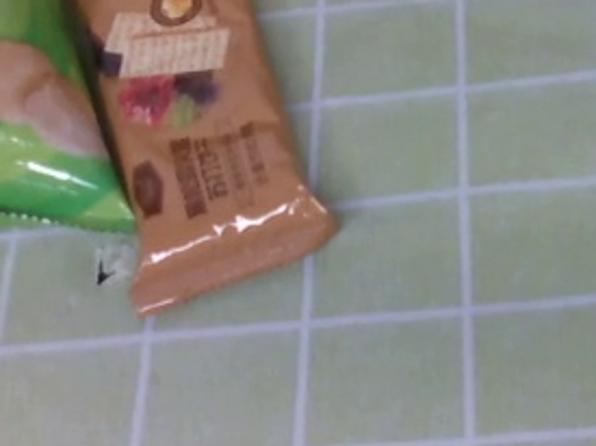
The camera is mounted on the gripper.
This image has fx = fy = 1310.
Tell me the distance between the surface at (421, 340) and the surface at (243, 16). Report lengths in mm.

~129 mm

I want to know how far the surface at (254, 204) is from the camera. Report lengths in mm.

~393 mm

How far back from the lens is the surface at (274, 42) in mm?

~446 mm

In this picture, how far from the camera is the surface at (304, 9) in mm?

~450 mm

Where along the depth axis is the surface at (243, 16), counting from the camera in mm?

~433 mm

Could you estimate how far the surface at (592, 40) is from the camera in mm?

~415 mm

